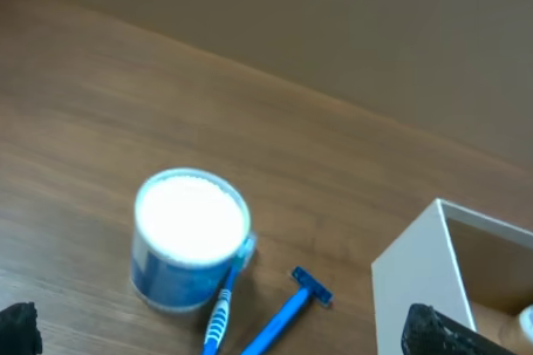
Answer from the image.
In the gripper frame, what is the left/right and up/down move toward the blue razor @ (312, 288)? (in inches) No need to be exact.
3 inches to the right / 6 inches down

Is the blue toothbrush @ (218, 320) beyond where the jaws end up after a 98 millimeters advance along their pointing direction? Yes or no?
yes

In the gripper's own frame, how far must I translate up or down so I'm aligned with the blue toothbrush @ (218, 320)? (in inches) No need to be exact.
6 inches down

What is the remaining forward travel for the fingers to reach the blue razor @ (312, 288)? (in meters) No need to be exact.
0.19 meters

